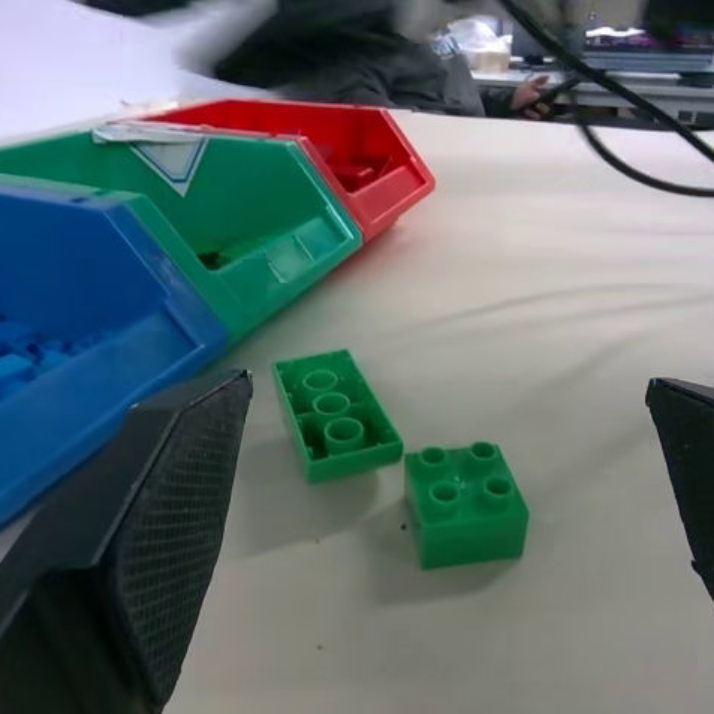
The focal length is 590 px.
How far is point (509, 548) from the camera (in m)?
0.175
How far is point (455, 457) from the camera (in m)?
0.190
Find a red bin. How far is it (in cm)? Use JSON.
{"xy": [355, 144], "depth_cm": 43.6}
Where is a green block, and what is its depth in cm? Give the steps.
Pixel: (464, 500)
Edge pixels: (410, 510), (522, 496)
Span in pixels = sqrt((522 - 410)**2 + (510 - 496)**2) = 113 px
True span ~ 3.3 cm
Distance from the camera = focal length * true span / span in pixels = 590 * 3.3 / 113 = 17.2 cm
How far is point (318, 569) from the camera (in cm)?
17.6
